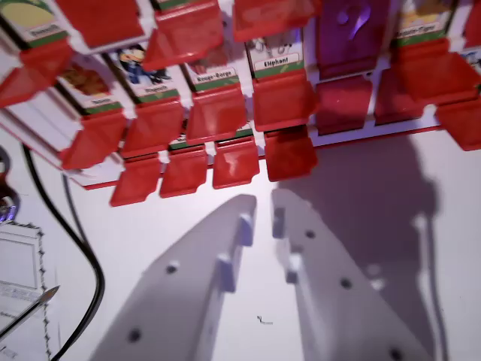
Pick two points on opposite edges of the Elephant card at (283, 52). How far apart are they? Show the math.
True size ≈ 2.4 cm
Opposite edges: (250, 60), (302, 48)
Size in the image = √((302 - 250)² + (60 - 48)²) = 53 px
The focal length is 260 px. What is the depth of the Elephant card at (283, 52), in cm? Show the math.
Depth = focal length · true size / size in the image = 260 · 2.4 / 53 = 11.8 cm
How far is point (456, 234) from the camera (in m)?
0.17
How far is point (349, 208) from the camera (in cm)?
17.3
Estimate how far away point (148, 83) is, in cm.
13.1
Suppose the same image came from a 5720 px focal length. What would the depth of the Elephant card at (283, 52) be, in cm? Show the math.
Depth = focal length · true size / size in the image = 5720 · 2.4 / 53 = 259.0 cm
